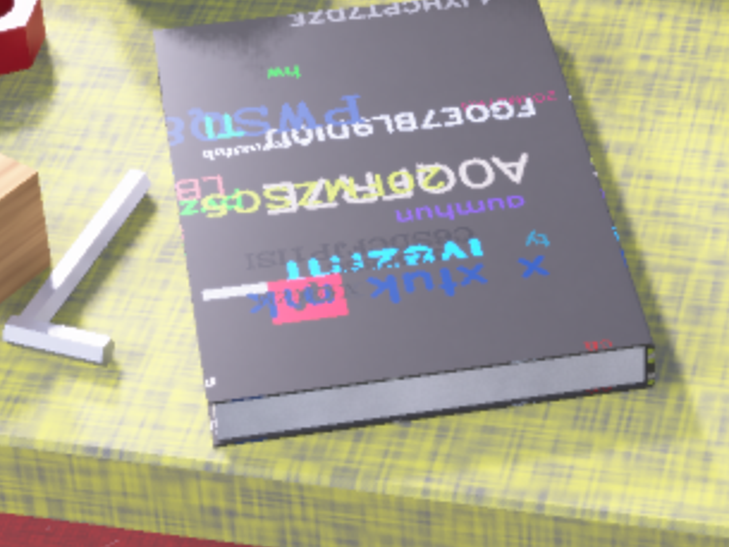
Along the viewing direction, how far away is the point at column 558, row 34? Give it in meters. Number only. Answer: 0.942
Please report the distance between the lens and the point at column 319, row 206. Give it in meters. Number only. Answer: 0.851
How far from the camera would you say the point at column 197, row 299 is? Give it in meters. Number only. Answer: 0.821
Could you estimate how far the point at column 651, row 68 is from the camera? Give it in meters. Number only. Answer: 0.925
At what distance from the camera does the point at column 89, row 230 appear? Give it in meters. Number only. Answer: 0.862
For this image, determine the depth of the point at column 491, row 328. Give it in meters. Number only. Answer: 0.805
